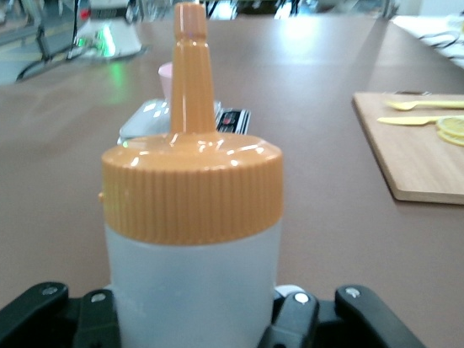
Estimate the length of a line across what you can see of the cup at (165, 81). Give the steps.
True span ≈ 5.5 cm
Opposite edges: (165, 63), (165, 99)
Span in pixels = 99 - 63 = 36 px
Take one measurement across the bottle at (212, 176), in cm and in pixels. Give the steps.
True span ≈ 4.3 cm
Opposite edges: (103, 176), (282, 176)
Span in pixels = 282 - 103 = 179 px
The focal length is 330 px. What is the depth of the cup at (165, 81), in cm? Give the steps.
Distance = focal length · true span / span in pixels = 330 · 5.5 / 36 = 50.4 cm
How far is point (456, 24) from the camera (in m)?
1.253
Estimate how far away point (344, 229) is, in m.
0.365
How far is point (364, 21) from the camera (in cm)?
142.3
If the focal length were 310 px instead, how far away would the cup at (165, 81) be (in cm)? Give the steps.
Distance = focal length · true span / span in pixels = 310 · 5.5 / 36 = 47.4 cm
